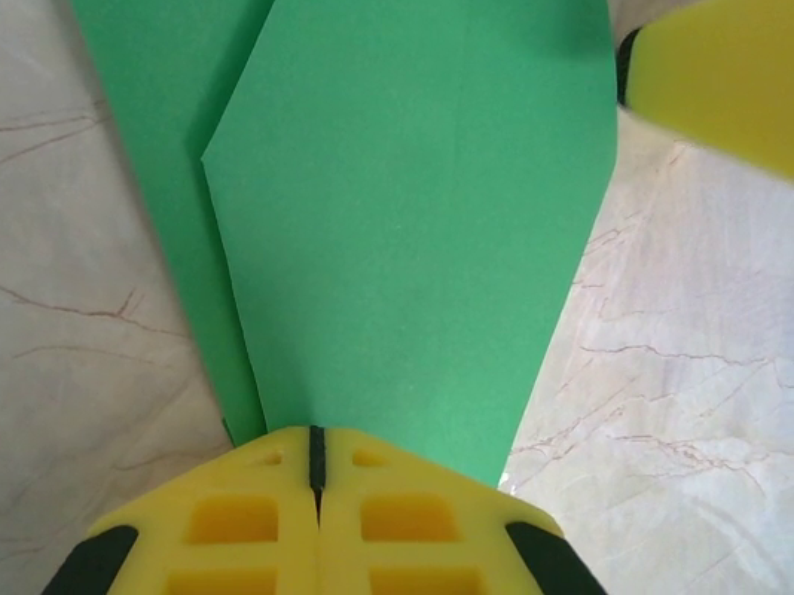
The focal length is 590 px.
From the fingertips, how would one move along the gripper's axes to arrive at the green paper located at x=409, y=156? Reply in plain English.
Answer: Head 0.6 inches to the right, 1.7 inches up and 0.8 inches forward.
